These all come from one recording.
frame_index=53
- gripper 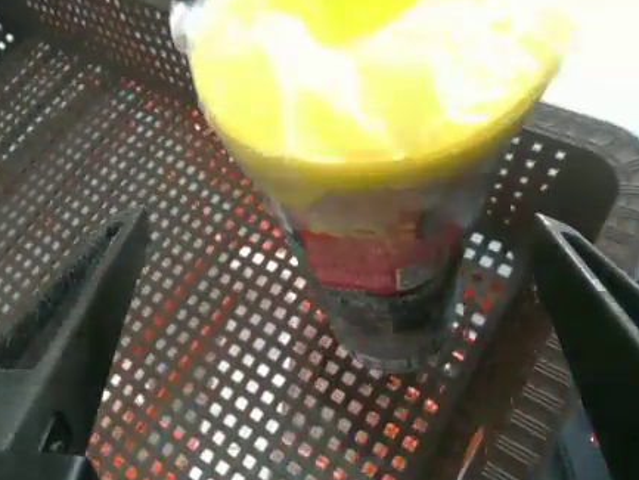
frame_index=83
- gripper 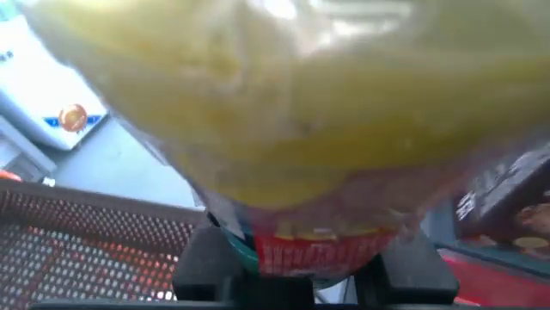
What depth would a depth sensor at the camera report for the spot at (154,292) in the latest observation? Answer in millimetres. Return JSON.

{"result_mm": 331}

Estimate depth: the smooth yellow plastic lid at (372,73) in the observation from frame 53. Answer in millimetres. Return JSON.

{"result_mm": 78}

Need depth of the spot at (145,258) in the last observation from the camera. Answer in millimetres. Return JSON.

{"result_mm": 353}

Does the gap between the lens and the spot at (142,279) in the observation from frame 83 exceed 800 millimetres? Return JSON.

{"result": false}

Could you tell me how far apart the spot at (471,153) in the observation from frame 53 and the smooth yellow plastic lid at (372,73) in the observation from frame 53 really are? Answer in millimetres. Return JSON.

{"result_mm": 20}

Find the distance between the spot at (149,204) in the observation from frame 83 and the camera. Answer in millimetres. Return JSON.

{"result_mm": 318}

